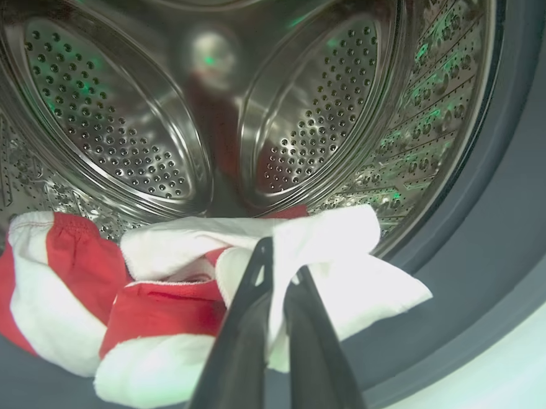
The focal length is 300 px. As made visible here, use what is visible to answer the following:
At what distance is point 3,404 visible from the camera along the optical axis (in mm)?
137

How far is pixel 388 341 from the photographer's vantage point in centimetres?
15.9

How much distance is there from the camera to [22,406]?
0.14m

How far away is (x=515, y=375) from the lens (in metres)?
0.16

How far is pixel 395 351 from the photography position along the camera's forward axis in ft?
0.51
